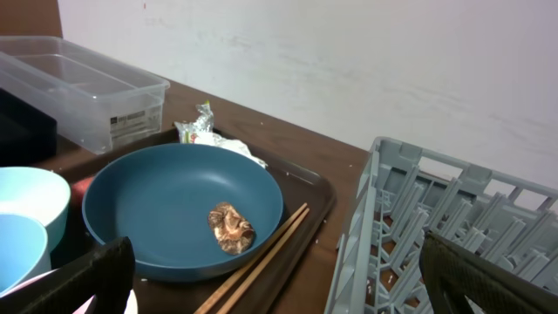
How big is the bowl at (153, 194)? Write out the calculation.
Real span ≈ 18.9 cm
Opposite edges: (83, 212), (282, 212)
Apparent span = 282 − 83 = 199 px
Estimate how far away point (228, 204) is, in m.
0.33
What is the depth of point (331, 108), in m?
0.61
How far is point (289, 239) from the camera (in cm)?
33.7
